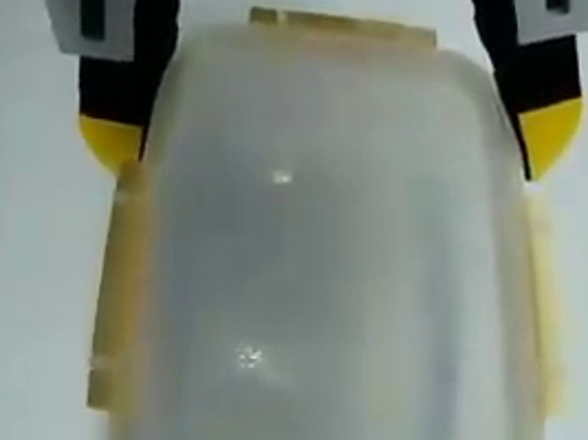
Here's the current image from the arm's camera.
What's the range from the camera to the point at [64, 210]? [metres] around 0.189 metres
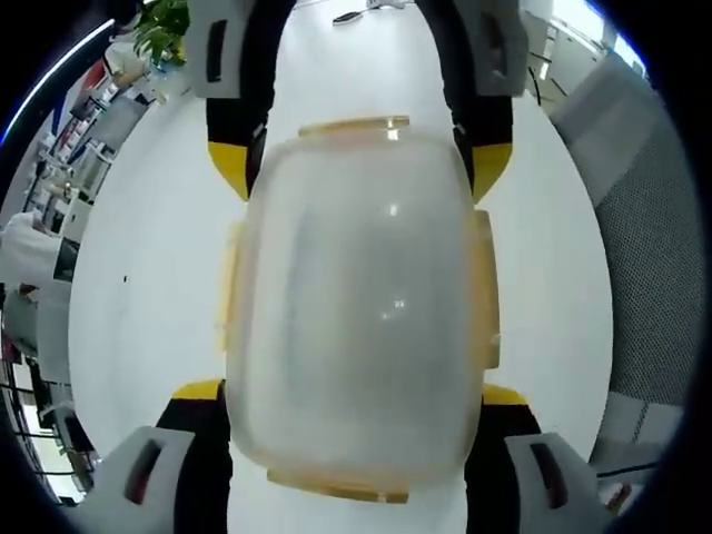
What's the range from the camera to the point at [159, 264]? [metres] around 0.221 metres
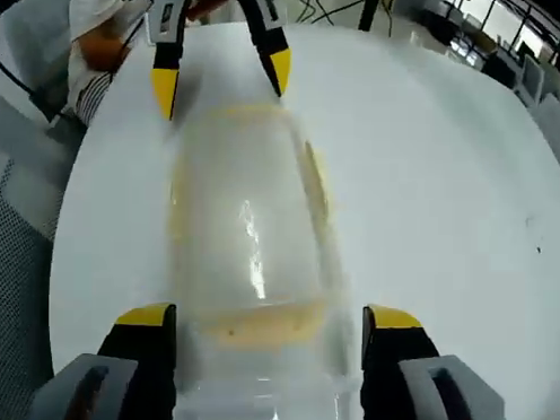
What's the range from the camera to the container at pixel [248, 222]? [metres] around 0.173 metres
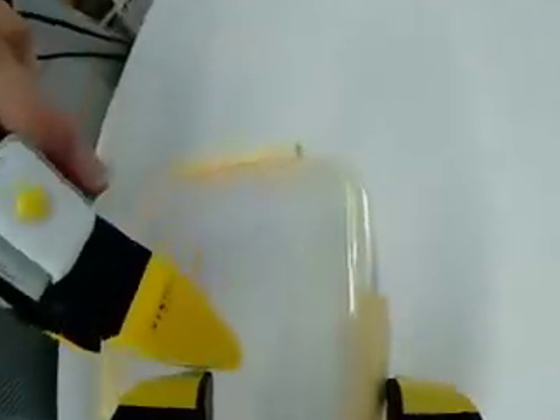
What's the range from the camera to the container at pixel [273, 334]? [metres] around 0.199 metres
